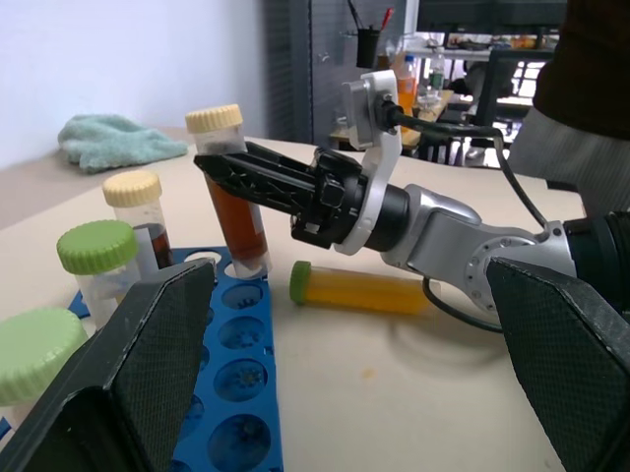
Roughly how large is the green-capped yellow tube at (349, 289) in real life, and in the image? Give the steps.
Actual size ≈ 10.9 cm
Edge pixels: (289, 281), (428, 301)
Size in the image = √((428 - 289)² + (301 - 281)²) = 140 px
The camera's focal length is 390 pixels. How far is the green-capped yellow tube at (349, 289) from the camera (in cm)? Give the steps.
Distance from the camera = focal length × actual size / size in the image = 390 × 10.9 / 140 = 30.4 cm
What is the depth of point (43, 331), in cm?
13.2
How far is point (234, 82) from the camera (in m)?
1.052
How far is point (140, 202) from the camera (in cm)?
24.2
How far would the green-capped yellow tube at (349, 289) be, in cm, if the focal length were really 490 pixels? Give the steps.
Distance from the camera = focal length × actual size / size in the image = 490 × 10.9 / 140 = 38.1 cm
